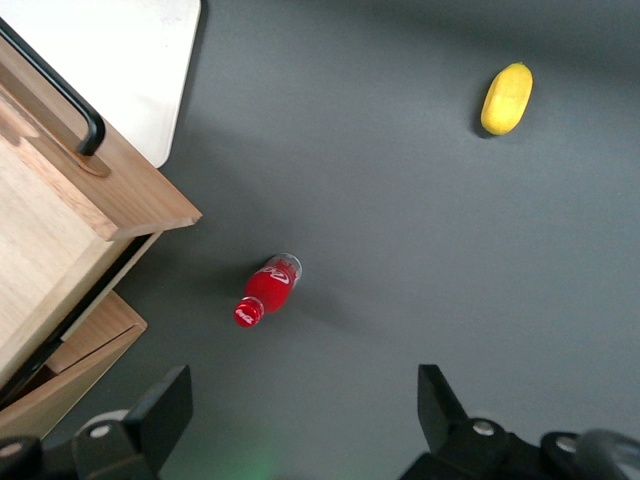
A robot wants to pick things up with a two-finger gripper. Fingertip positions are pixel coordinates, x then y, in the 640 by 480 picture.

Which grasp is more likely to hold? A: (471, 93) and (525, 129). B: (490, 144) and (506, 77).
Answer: A

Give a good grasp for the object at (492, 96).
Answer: [[479, 91], [526, 109]]

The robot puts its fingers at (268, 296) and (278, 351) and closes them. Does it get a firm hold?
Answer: No

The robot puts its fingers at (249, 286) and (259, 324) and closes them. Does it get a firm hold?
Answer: Yes

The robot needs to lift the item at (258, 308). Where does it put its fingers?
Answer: [[235, 292], [271, 319]]

